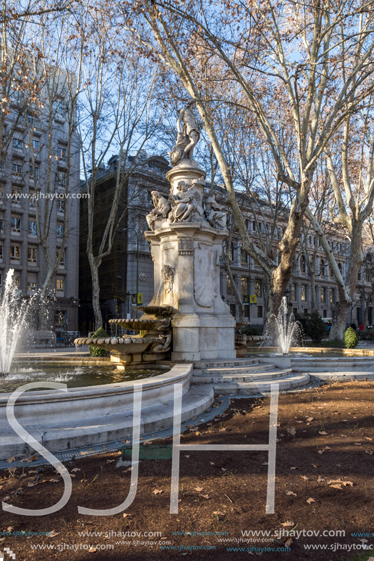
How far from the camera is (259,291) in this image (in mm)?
48844

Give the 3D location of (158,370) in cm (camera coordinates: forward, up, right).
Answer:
(854, -192, -61)

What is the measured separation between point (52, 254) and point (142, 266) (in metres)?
8.04

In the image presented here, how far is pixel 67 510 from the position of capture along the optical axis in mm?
3137

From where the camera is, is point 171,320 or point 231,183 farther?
point 231,183

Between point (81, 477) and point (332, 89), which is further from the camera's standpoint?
point (332, 89)

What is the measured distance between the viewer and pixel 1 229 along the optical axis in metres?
33.7

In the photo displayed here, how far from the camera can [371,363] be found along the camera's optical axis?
10.7 metres

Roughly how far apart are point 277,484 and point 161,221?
8007mm

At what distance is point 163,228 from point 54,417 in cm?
645

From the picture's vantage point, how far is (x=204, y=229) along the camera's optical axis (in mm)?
10102

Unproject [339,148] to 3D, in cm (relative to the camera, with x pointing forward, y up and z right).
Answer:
(2277, 752, 867)

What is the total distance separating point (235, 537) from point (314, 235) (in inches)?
1695

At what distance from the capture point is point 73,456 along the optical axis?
4227 millimetres

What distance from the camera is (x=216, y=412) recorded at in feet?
20.8

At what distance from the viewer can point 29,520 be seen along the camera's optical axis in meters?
3.01

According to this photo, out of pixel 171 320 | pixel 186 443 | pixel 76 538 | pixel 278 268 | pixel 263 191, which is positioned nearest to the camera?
pixel 76 538

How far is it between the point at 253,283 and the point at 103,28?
35.2 meters

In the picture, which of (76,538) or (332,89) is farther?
(332,89)

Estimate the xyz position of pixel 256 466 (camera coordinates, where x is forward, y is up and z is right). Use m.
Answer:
(4.05, -1.89, 0.71)

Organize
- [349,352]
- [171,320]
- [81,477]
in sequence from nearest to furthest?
1. [81,477]
2. [171,320]
3. [349,352]

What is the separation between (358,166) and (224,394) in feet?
67.7

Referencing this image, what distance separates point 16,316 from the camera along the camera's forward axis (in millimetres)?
31719
